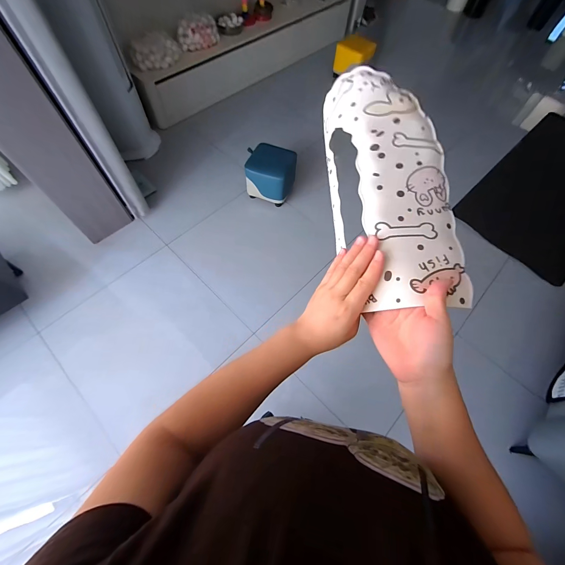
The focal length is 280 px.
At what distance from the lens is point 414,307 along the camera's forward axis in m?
0.317

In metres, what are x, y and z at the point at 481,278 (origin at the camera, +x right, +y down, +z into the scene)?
(1.388, -0.028, 1.927)

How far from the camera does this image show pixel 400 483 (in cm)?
22.5

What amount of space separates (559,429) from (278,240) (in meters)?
1.778

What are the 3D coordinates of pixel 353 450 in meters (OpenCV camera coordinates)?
(0.063, 0.150, 0.247)

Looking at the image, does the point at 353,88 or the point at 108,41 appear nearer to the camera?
the point at 353,88

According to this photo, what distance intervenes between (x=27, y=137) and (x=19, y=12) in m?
0.464

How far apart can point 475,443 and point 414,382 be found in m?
0.090

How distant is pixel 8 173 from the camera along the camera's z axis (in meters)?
1.730

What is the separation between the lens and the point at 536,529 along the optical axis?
1.283 m

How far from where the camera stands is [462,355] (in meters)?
1.549

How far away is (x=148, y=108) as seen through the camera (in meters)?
2.006

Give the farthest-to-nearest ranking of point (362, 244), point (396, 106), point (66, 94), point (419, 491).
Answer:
point (66, 94) > point (396, 106) > point (362, 244) > point (419, 491)

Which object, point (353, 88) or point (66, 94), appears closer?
point (353, 88)

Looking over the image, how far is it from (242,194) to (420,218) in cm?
171.4

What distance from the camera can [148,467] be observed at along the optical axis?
0.284 m

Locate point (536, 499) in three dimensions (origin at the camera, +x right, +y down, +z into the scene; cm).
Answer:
(117.7, 100.7, 128.1)

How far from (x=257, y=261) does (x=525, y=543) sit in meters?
1.807

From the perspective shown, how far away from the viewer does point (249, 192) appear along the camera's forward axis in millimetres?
1917

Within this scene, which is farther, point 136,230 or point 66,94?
point 136,230

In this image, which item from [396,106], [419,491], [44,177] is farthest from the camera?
[44,177]

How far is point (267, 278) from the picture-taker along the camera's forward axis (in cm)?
199.2

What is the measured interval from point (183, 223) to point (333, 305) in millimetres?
1743
